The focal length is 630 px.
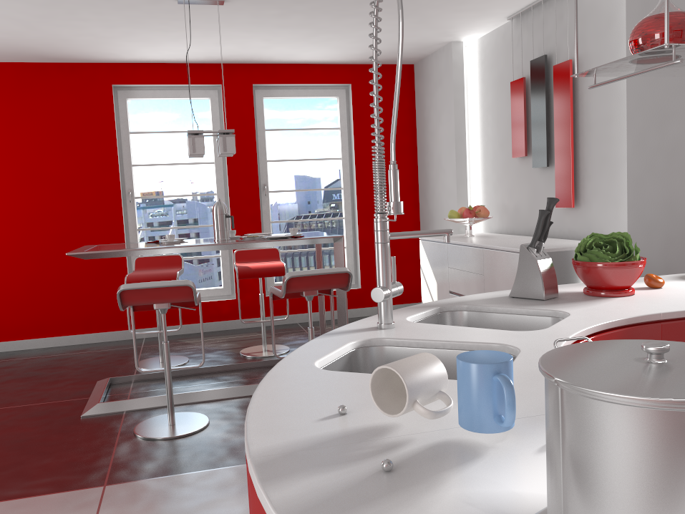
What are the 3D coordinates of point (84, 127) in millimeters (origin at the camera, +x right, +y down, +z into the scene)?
(-2379, -1199, 5882)

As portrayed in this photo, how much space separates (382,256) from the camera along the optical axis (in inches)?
67.0

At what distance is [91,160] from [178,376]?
2.45m

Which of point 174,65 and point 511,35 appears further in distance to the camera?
point 174,65

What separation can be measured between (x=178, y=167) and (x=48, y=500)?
3988 mm

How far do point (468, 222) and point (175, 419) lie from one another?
2.74 metres

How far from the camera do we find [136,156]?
20.1 ft

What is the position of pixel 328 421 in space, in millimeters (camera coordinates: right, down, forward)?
(-22, 265, 1023)

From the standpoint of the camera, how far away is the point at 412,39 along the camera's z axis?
558 centimetres

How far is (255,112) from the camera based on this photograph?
20.9 feet

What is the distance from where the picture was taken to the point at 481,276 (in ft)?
14.5

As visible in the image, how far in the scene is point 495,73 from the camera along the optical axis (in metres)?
5.40

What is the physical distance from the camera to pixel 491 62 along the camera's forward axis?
17.9ft

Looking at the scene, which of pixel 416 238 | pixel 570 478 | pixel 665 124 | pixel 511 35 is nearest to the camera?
pixel 570 478

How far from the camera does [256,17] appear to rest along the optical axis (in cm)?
469

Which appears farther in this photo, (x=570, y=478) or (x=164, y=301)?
(x=164, y=301)

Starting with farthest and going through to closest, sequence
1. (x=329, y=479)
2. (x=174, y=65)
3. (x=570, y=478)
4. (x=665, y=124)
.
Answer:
(x=174, y=65) → (x=665, y=124) → (x=329, y=479) → (x=570, y=478)

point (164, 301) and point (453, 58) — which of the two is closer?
point (164, 301)

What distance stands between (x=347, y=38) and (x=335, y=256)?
2200 mm

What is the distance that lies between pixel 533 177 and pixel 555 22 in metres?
1.14

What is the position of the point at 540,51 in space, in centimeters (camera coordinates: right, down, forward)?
(147, -153, 473)

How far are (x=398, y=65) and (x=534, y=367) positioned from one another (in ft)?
2.46

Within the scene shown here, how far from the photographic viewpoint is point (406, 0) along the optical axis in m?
4.45
